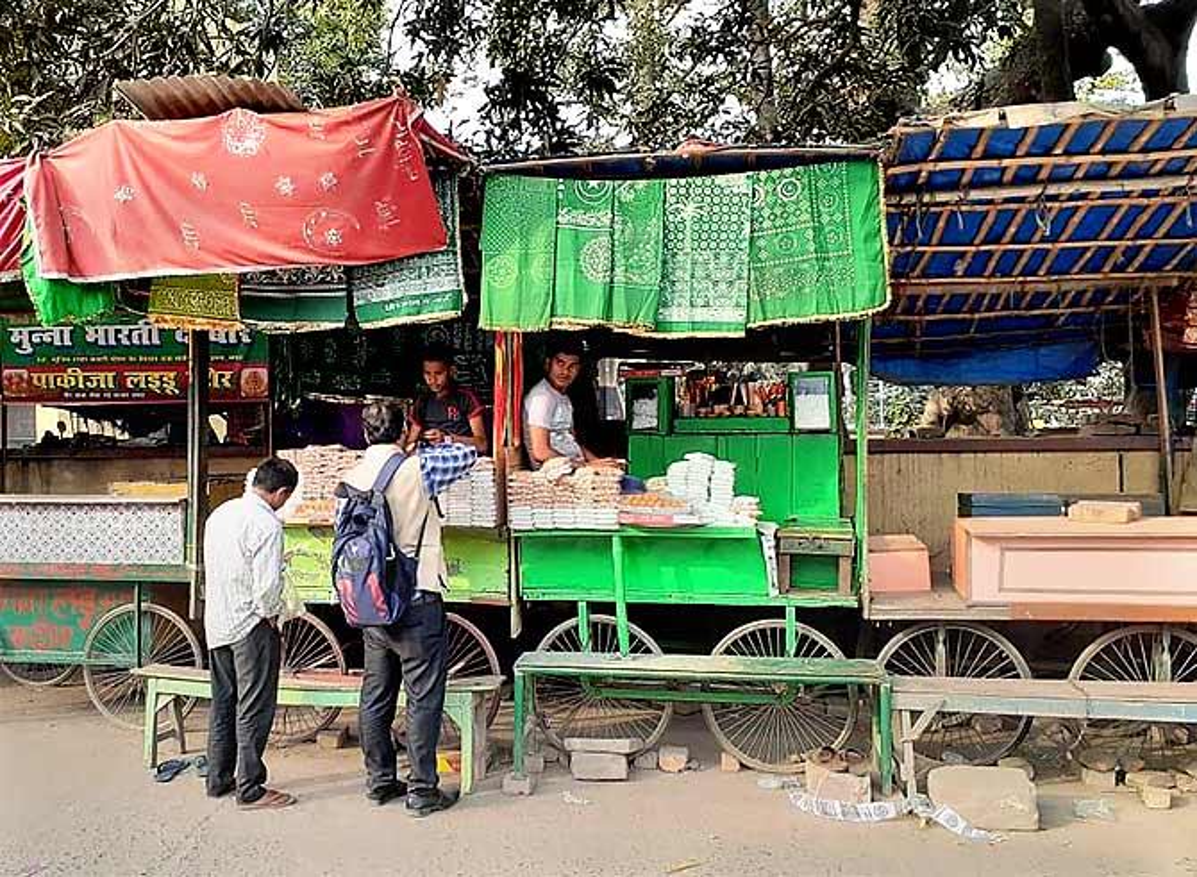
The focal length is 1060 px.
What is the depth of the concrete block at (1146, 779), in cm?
527.9
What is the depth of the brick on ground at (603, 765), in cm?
557.0
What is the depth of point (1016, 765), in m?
5.633
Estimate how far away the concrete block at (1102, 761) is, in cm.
561.7
